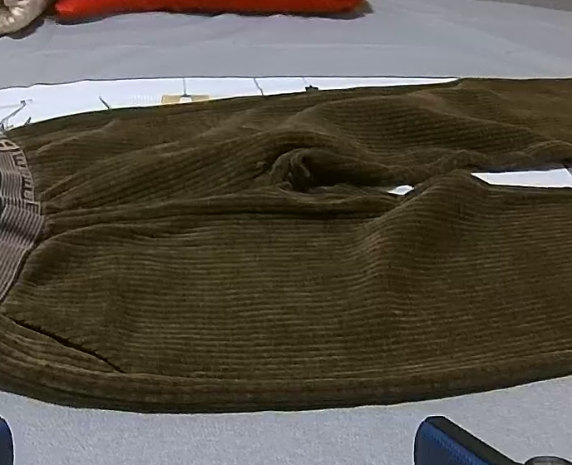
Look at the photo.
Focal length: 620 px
### How do the spot at 523,15 and the spot at 5,155 compare, which is closer to the camera?
spot at 5,155

### Which of the spot at 208,327 and the spot at 566,151 is the camera farther from?
spot at 566,151

### Of the spot at 319,363 and the spot at 404,171, which lies nearer to the camera?
spot at 319,363

### How far away does the spot at 131,131 sit from the point where this was shot (centimetres)? Number only.
66.5

